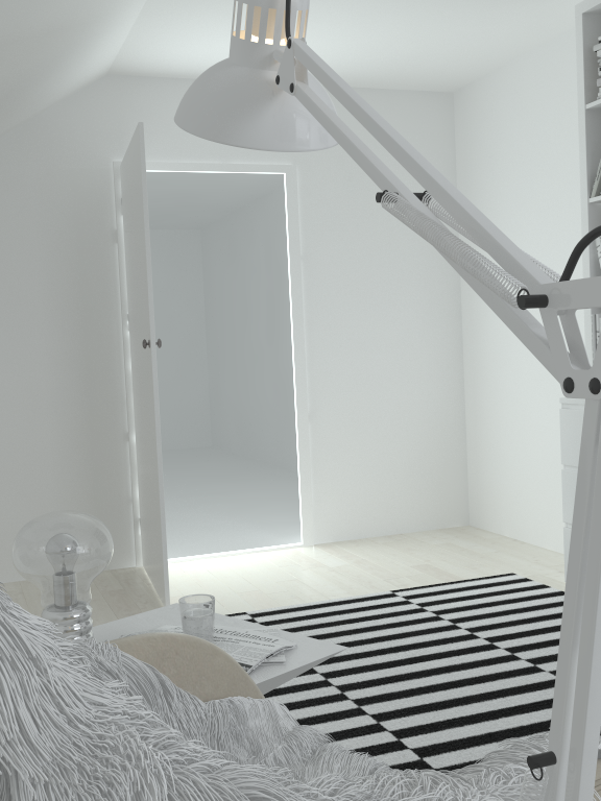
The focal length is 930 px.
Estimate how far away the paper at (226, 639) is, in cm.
172.9
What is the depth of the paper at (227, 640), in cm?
172.9
